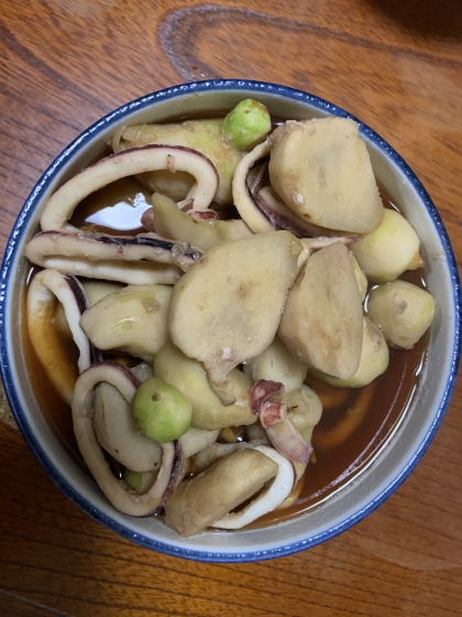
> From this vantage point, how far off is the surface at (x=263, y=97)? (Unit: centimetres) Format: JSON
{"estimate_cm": 29.0}
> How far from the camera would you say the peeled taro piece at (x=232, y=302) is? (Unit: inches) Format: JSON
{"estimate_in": 10.3}
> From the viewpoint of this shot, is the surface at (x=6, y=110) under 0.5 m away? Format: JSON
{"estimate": true}
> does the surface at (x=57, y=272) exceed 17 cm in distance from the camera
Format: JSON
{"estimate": true}
